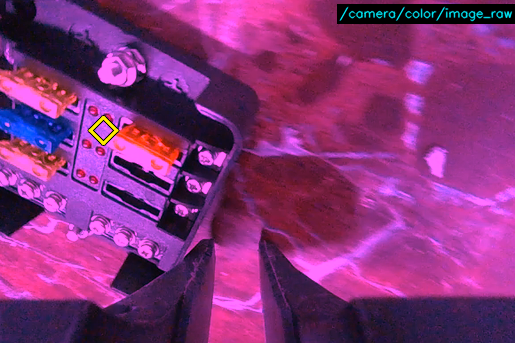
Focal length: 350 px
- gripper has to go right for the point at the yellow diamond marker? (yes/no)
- no
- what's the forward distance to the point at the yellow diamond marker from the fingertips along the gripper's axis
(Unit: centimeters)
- 0.6 cm
